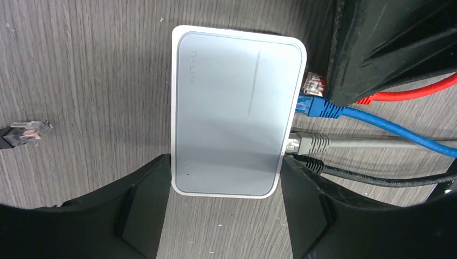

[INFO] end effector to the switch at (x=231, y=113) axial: 0.9 cm
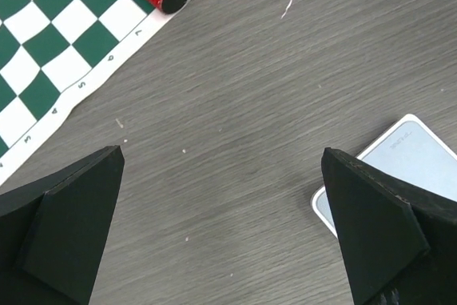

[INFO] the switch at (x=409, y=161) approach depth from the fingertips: 5.1 cm
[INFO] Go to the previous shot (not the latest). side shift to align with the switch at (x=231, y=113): right: 0.5 cm
